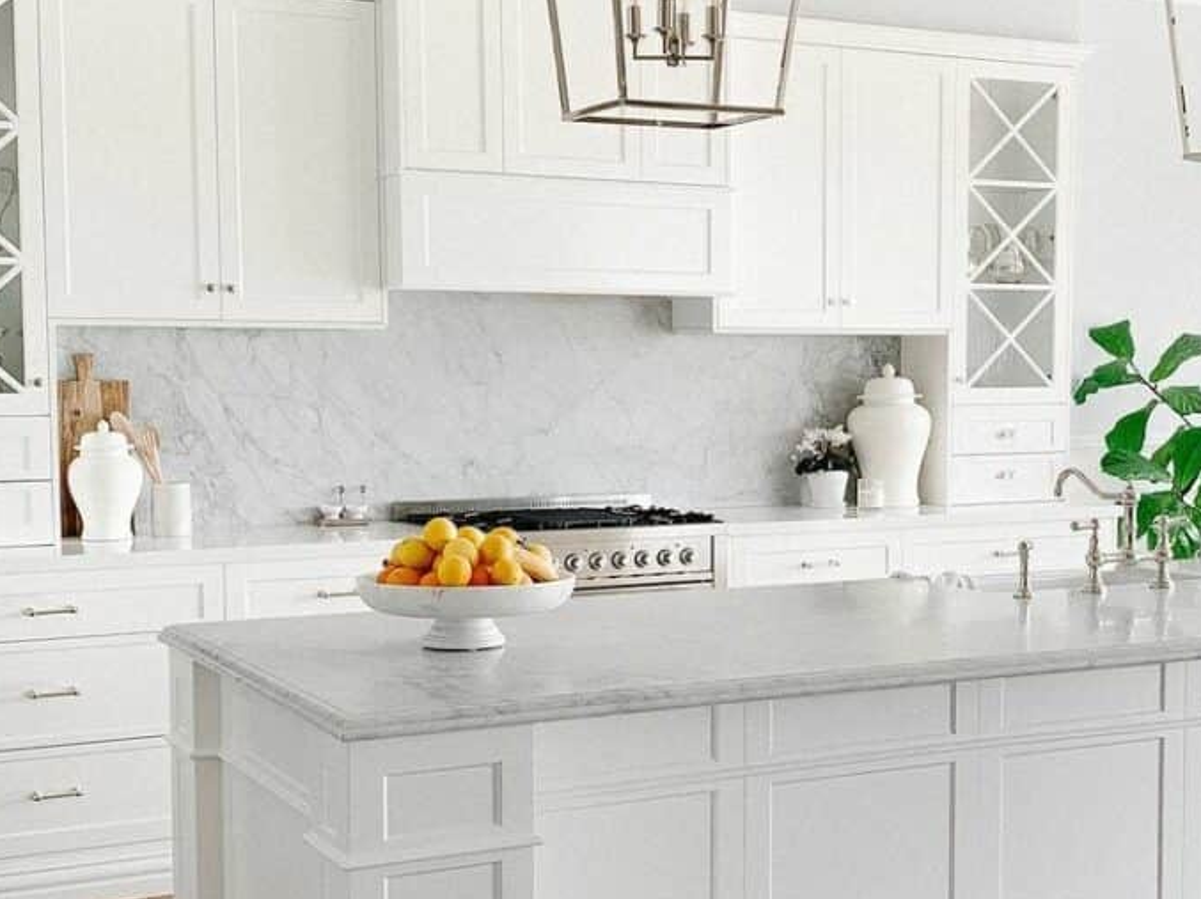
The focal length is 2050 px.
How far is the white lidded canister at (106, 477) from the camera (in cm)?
544.5
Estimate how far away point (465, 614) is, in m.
3.279
